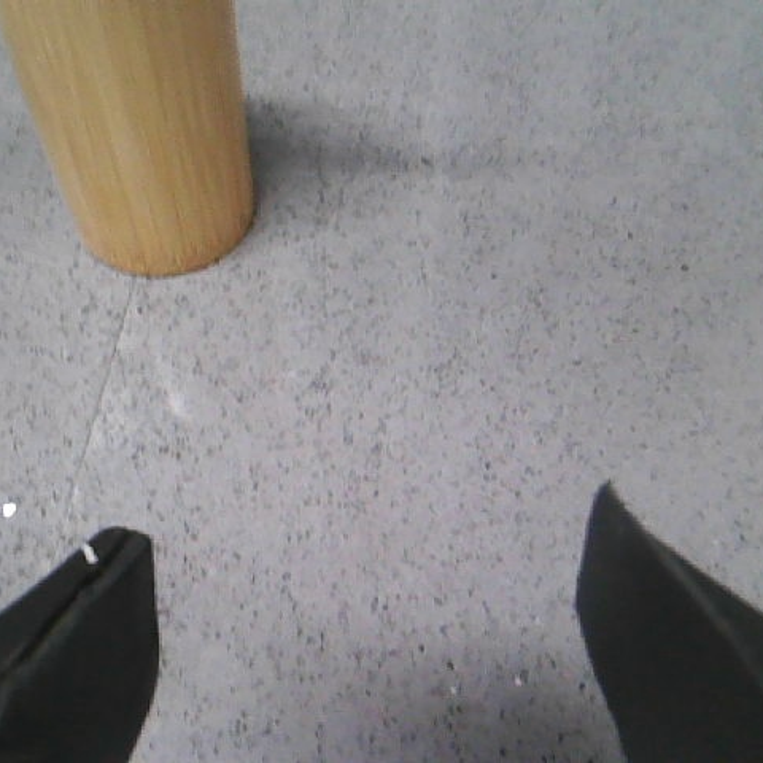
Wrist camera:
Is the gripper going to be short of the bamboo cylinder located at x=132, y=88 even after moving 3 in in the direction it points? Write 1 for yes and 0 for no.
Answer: 1
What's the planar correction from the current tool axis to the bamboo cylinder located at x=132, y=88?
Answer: Left by 3.0 in / up by 2.5 in.
